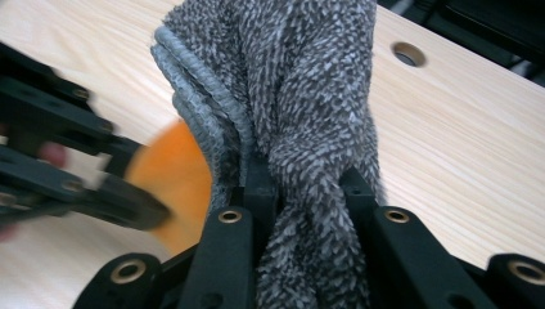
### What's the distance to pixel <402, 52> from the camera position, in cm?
37.3 cm

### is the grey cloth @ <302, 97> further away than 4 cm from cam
yes

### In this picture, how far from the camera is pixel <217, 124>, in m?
0.095 m

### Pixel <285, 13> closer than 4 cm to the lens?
no

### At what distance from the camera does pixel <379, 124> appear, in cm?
28.9 cm

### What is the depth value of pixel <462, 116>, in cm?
32.3 cm

